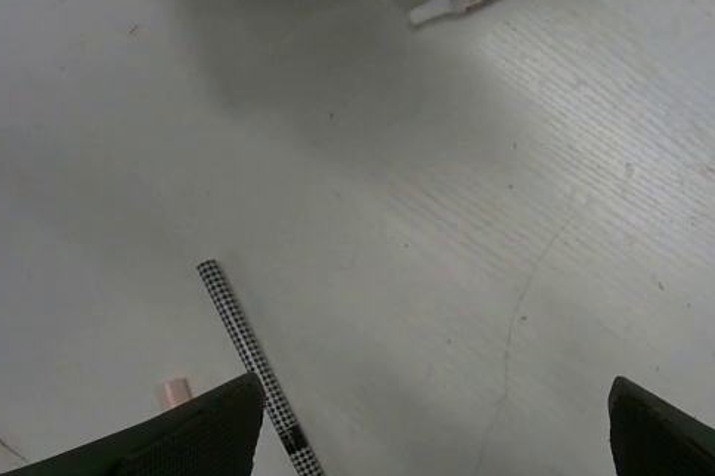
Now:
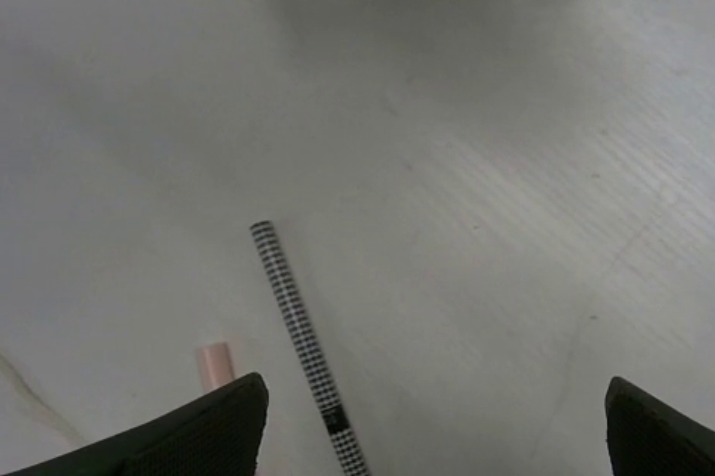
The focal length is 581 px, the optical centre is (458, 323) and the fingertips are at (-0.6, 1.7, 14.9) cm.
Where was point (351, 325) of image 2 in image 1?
[299, 349]
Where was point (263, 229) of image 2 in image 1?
[209, 268]
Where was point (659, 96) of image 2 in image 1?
[560, 107]
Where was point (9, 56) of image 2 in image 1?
out of view
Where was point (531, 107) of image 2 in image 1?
[444, 129]
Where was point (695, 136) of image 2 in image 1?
[598, 140]
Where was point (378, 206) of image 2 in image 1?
[314, 235]
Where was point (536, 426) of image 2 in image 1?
[484, 425]
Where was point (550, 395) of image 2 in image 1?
[492, 395]
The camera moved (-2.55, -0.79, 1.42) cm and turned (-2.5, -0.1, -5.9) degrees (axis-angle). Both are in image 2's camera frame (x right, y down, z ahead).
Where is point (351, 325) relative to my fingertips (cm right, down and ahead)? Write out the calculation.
Same point in image 1: (299, 349)
Lens distortion: small
With the camera's turn undone = (299, 349) rotated by (2.5, 0.1, 5.9) degrees = (300, 307)
Parallax in x = 300 - 351 = -51 px
Pixels from centre = 300 - 458 = -158 px
Depth = (focal length * move right - pixels from centre * move ahead) / parallax = (581 * (-2.55) - (-158) * 1.42) / (-51) = (-1481.55 - (-224.36)) / (-51) = -1257.19 / (-51) = 24.7 cm
Right of the camera = (x - centre x) * depth / focal length = (351 - 458) * 24.7 / 581 = -4.5 cm
Down from the camera = (y - centre y) * depth / focal length = (325 - 323) * 24.7 / 581 = 0.1 cm
Offset = (right, down, depth) - fingertips = (-4.5, 0.1, 24.7) - (-0.6, 1.7, 14.9) = (-3.9, -1.6, 9.8) cm
Between the fingers? no
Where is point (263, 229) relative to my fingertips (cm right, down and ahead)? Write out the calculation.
Same point in image 1: (209, 268)
Lens distortion: small
With the camera's turn undone = (209, 268) rotated by (2.5, 0.1, 5.9) degrees = (217, 217)
Parallax in x = 217 - 263 = -46 px
Pixels from centre = 217 - 458 = -241 px
Depth = (focal length * move right - pixels from centre * move ahead) / parallax = (581 * (-2.55) - (-241) * 1.42) / (-46) = (-1481.55 - (-342.22)) / (-46) = -1139.33 / (-46) = 24.8 cm
Right of the camera = (x - centre x) * depth / focal length = (263 - 458) * 24.8 / 581 = -8.3 cm
Down from the camera = (y - centre y) * depth / focal length = (229 - 323) * 24.8 / 581 = -4.0 cm
Offset = (right, down, depth) - fingertips = (-8.3, -4.0, 24.8) - (-0.6, 1.7, 14.9) = (-7.7, -5.7, 9.9) cm
Between the fingers? no
